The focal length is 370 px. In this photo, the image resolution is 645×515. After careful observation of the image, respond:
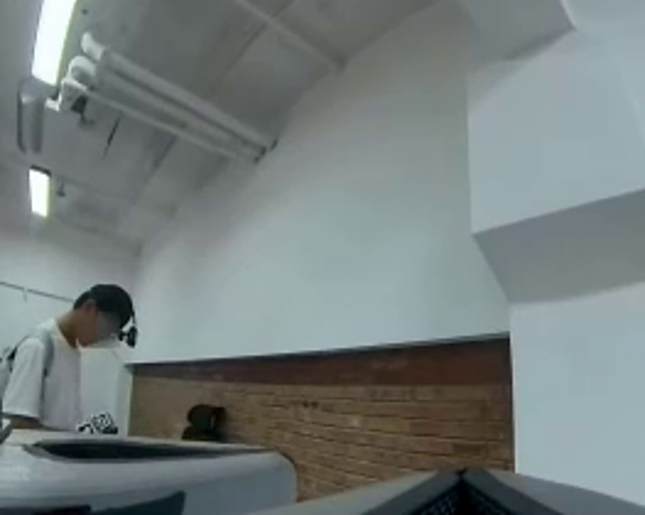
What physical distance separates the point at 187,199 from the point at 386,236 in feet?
11.106

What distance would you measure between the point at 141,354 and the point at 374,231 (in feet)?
12.651

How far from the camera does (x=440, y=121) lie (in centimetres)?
134.5

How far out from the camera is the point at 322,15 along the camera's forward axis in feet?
6.450

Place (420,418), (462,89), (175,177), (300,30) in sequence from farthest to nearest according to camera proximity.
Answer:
(175,177) → (300,30) → (462,89) → (420,418)

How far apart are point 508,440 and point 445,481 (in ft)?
3.429

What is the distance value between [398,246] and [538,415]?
771mm

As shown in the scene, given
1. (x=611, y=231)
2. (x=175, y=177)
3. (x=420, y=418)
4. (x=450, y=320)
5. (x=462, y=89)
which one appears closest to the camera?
(x=611, y=231)

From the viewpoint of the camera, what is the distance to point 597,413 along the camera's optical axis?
57.1cm

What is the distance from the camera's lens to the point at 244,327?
2158 mm

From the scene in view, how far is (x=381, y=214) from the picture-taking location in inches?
56.95

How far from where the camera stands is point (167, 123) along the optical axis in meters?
2.537

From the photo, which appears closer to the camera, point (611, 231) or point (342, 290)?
point (611, 231)

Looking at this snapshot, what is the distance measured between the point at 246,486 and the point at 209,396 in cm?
283.3

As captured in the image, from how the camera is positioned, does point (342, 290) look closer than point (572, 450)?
No

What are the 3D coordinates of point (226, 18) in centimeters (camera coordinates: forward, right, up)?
(213.4, -64.2, 138.7)

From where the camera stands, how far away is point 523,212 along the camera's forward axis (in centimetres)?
69.5

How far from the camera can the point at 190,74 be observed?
2592mm

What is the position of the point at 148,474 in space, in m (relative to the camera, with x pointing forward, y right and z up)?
(0.098, -0.052, -0.058)

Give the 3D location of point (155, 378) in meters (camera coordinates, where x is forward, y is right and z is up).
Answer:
(4.025, -1.837, -1.236)

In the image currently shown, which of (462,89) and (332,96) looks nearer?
(462,89)

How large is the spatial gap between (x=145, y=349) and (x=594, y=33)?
180.30 inches

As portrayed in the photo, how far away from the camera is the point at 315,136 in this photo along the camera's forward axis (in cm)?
216.5
